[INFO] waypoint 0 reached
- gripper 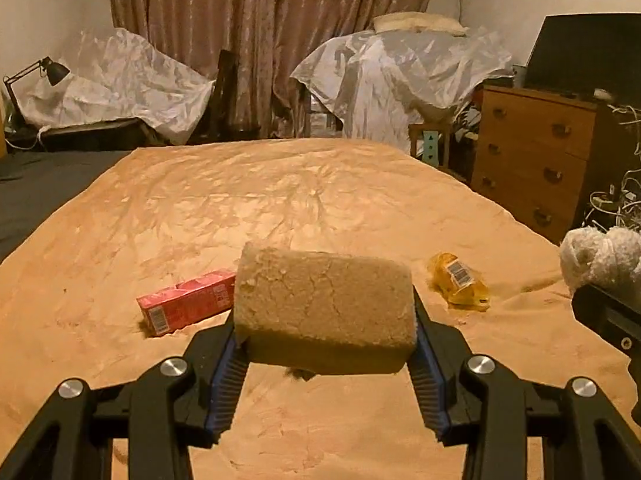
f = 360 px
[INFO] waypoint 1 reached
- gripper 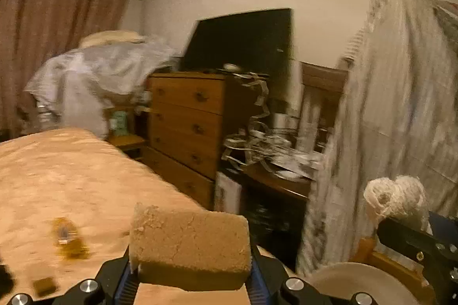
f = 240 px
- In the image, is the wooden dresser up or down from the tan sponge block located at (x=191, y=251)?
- Up.
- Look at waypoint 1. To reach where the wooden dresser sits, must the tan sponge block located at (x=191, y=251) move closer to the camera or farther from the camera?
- Farther.
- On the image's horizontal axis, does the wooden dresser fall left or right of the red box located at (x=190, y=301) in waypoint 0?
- Right.
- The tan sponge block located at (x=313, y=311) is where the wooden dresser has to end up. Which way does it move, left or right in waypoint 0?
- Left.
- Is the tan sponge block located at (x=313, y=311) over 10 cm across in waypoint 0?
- No.
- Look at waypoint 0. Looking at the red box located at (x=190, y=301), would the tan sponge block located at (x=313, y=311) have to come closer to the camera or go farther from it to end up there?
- Farther.
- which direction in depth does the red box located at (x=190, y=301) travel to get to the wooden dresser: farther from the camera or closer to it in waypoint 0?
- Farther.
